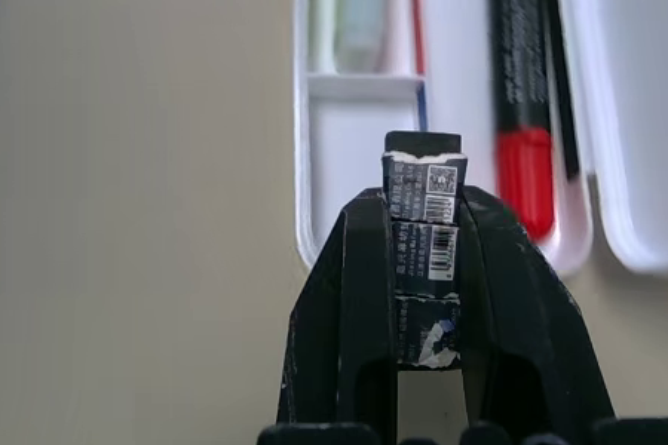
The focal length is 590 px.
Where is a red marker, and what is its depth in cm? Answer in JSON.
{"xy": [518, 22], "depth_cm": 18.1}
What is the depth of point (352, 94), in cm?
18.1
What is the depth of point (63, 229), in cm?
16.2
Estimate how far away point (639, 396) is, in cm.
17.0
